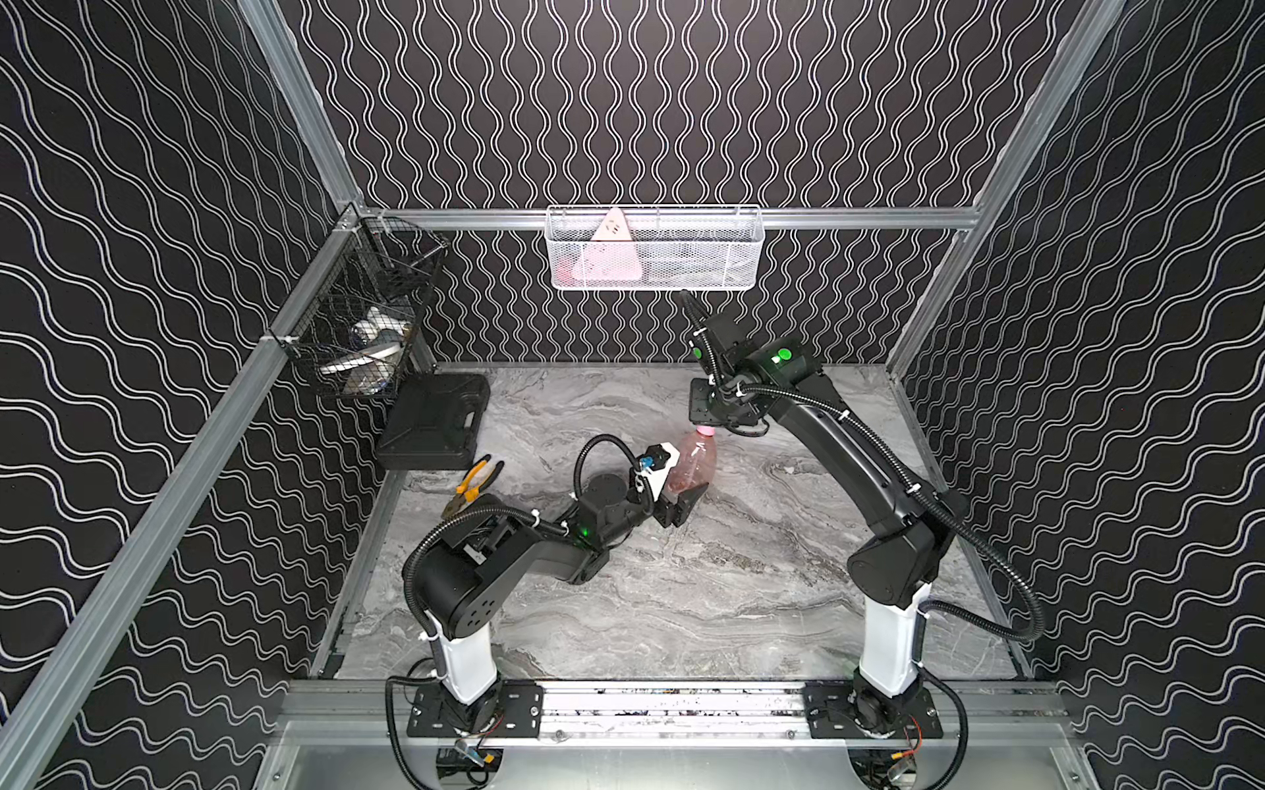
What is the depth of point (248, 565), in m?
0.699
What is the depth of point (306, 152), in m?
0.833
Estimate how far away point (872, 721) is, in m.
0.676
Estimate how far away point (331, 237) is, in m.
0.884
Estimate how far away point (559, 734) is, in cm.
74.1
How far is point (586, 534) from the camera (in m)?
0.750
